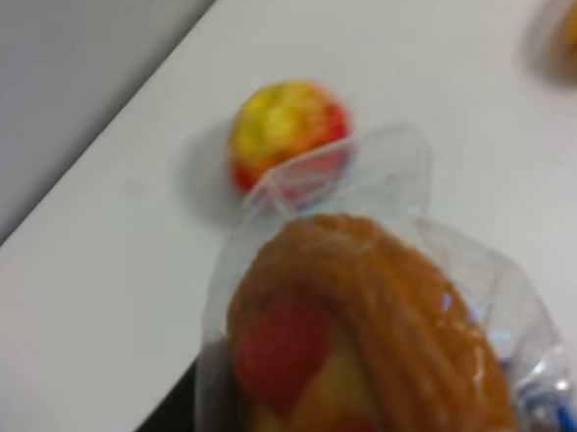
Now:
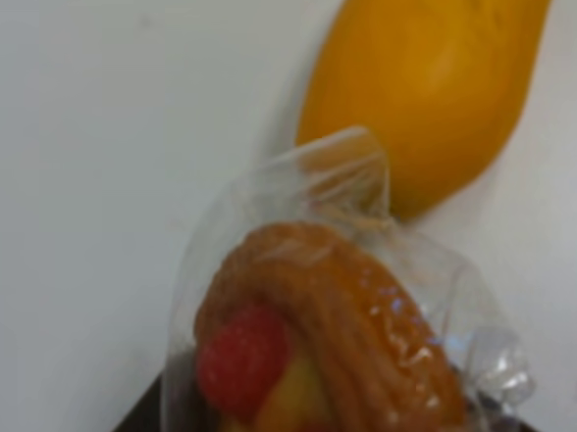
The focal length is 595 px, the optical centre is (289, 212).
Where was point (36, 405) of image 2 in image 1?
[414, 125]
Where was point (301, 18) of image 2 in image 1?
out of view
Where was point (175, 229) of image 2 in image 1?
[503, 49]
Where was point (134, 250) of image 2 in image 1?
[478, 54]
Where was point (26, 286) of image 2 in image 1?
[410, 59]
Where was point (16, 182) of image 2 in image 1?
out of view
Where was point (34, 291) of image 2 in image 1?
[415, 63]
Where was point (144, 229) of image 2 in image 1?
[485, 44]
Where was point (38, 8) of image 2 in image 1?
out of view
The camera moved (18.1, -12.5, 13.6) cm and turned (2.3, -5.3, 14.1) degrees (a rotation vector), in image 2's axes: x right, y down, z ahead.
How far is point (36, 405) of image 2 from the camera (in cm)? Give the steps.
In image 1: (414, 125)
Lens distortion: small
Corrected for the turn = (414, 125) rotated by (-2.3, 5.3, -14.1) degrees = (449, 112)
Shift in x = 449 − 36 = 413 px
Pixels from centre = 449 − 289 = 160 px
Depth = (focal length × move right − pixels from centre × move ahead) / shift = (595 × 18.1 − 160 × 13.6) / 413 = (10769.5 − 2176) / 413 = 8593.5 / 413 = 20.8 cm
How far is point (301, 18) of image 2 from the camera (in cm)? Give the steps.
In image 1: out of view, so can't triangulate
Estimated depth ≈ 23.8 cm
